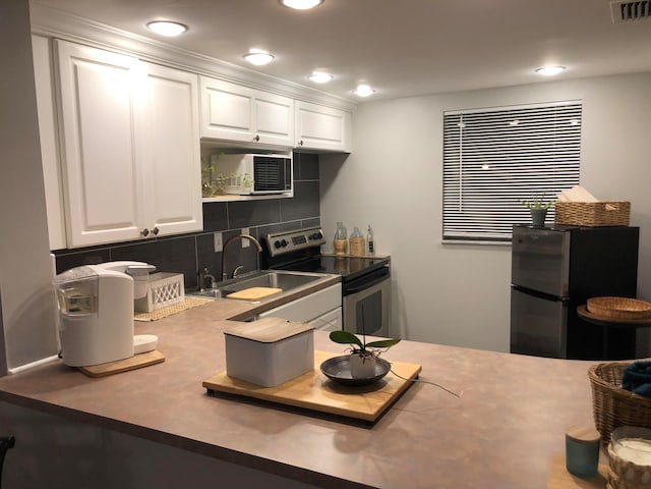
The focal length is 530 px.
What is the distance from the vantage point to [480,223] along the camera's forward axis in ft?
13.6

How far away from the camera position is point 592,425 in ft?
4.34

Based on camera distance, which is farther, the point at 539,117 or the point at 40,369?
the point at 539,117

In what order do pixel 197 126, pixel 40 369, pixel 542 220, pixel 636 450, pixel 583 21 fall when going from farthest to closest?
1. pixel 542 220
2. pixel 197 126
3. pixel 583 21
4. pixel 40 369
5. pixel 636 450

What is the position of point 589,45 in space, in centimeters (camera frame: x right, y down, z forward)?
(135, -102, 271)

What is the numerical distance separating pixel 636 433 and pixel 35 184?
1944mm

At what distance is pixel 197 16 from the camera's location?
2117 millimetres

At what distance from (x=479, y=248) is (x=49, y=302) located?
311cm

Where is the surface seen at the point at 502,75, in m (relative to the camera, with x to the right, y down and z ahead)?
(1.17, -1.11, 3.48)

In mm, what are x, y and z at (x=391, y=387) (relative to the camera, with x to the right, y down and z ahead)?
(186, 406, 1504)

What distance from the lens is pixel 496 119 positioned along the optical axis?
3.97m

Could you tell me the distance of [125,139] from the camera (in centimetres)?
236

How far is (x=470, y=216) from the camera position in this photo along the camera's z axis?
4.16 metres

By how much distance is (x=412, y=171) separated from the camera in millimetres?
4289

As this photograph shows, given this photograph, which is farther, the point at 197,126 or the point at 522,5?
the point at 197,126

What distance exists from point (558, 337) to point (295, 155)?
95.0 inches

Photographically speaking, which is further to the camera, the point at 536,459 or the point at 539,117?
the point at 539,117

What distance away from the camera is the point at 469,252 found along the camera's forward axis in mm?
4160

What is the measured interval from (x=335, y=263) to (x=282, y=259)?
437mm

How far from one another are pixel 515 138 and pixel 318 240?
5.78ft

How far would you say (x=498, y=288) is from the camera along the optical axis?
161 inches

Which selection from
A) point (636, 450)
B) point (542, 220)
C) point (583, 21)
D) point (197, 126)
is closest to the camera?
point (636, 450)

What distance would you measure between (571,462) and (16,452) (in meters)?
1.87
